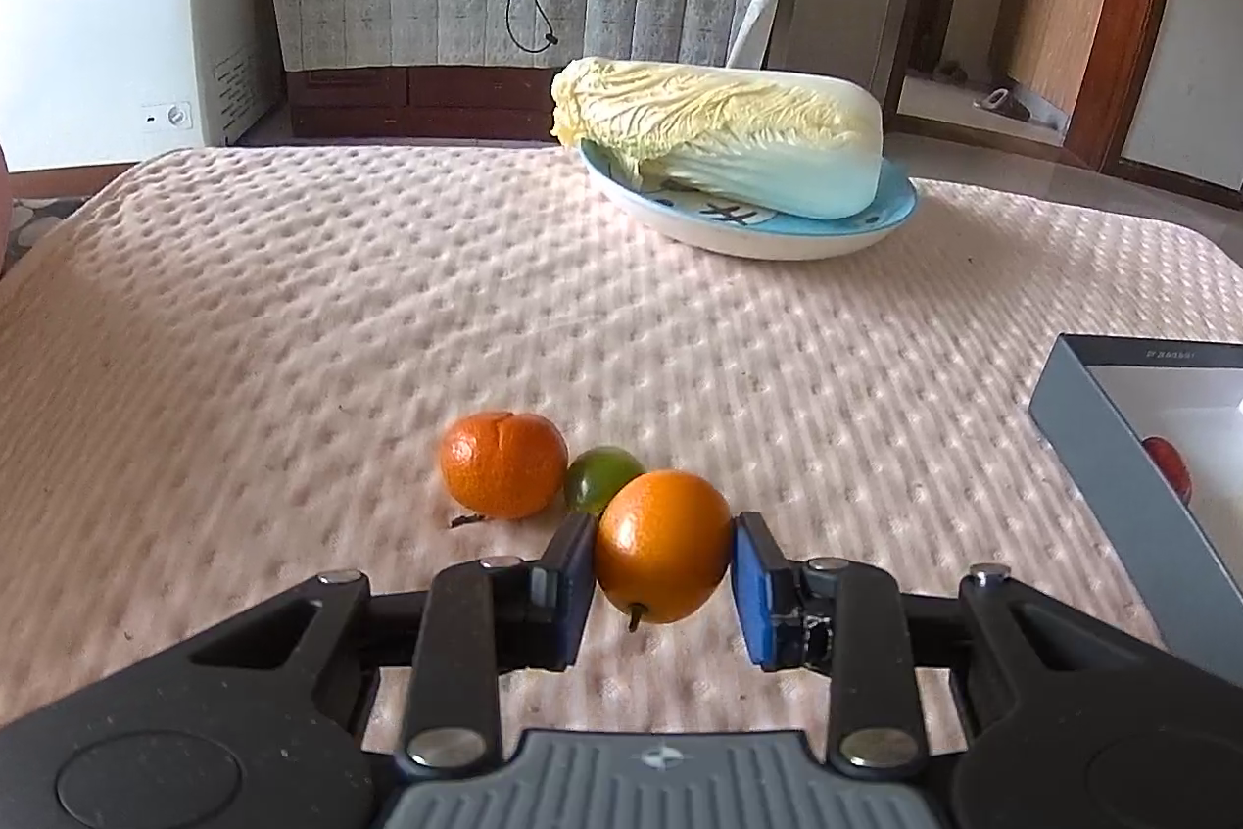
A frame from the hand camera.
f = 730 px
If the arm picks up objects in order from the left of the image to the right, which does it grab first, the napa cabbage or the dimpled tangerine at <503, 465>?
The dimpled tangerine.
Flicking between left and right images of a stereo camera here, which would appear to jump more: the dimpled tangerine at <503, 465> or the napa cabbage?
The dimpled tangerine.
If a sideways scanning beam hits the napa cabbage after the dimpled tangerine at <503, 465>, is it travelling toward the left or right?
Right.
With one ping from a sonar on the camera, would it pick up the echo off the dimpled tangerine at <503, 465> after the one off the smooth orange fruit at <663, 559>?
Yes.
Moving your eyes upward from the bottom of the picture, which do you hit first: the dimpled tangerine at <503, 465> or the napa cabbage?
The dimpled tangerine.
